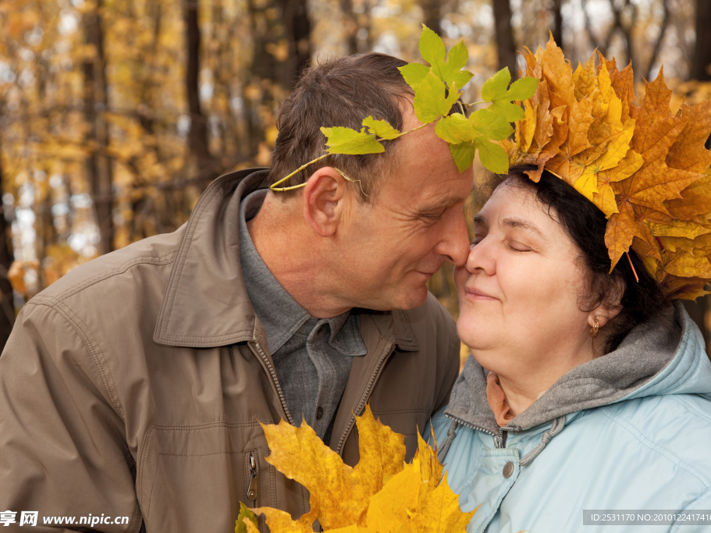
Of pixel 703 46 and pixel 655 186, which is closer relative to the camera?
pixel 655 186

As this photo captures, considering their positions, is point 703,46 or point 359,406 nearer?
point 359,406

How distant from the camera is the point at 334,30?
15476 mm

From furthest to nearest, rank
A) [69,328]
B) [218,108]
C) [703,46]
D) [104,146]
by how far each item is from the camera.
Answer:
[218,108] > [104,146] > [703,46] > [69,328]

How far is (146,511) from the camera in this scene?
6.11 ft

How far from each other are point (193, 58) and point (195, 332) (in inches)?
230

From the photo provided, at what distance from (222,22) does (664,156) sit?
1078 cm

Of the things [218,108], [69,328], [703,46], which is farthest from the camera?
[218,108]

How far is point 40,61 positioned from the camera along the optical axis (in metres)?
8.64

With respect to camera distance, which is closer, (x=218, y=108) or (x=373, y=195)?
(x=373, y=195)

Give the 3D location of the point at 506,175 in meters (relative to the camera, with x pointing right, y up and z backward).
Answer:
(0.49, 0.30, -2.14)

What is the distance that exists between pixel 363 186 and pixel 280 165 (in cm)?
37

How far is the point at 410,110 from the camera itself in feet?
7.08

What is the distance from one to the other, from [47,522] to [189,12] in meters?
6.41

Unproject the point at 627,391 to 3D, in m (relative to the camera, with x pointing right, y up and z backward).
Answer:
(0.75, -0.34, -1.81)

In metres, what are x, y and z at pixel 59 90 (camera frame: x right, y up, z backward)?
(-4.94, 2.95, -11.14)

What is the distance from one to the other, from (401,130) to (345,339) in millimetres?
779

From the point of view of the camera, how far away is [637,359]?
1.85m

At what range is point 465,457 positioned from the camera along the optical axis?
2.16 metres

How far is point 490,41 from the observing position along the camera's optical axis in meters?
10.8

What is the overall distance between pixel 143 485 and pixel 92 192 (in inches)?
374

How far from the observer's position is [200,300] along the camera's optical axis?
6.86 feet

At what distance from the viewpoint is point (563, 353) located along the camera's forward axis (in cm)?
203
